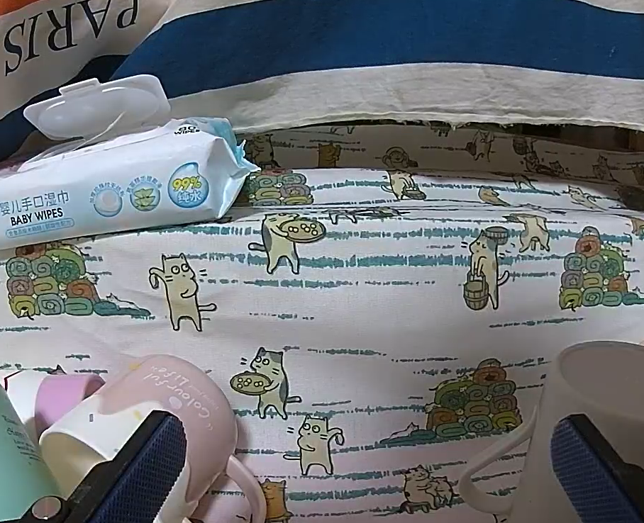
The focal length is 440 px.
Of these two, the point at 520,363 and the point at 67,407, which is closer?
the point at 67,407

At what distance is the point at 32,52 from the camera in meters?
0.23

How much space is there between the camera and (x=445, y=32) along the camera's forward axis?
28.7cm

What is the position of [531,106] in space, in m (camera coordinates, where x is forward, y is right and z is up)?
(0.301, 0.162, 0.126)

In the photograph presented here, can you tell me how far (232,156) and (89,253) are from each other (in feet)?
0.36

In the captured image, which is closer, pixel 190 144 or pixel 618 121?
pixel 190 144

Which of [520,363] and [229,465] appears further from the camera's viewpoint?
[520,363]

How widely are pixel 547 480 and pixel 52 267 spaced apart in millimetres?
304

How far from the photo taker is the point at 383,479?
245mm

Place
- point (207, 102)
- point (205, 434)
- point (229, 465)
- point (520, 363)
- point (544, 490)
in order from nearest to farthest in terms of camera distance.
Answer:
point (544, 490) → point (205, 434) → point (229, 465) → point (520, 363) → point (207, 102)

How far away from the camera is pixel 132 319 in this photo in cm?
26.7

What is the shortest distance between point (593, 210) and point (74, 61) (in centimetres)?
44.8

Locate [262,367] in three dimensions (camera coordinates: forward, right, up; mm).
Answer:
(283, -41, -70)

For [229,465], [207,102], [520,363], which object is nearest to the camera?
[229,465]

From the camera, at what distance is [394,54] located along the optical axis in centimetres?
30.2

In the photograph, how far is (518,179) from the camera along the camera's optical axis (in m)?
0.38

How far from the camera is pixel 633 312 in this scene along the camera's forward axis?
29.4 cm

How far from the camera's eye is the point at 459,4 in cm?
27.8

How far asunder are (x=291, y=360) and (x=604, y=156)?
441 mm

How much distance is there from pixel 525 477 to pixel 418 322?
0.14 m

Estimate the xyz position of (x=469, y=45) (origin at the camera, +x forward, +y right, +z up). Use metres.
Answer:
(0.287, 0.107, 0.166)

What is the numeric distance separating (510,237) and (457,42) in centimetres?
15.2

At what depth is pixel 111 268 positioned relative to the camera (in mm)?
258
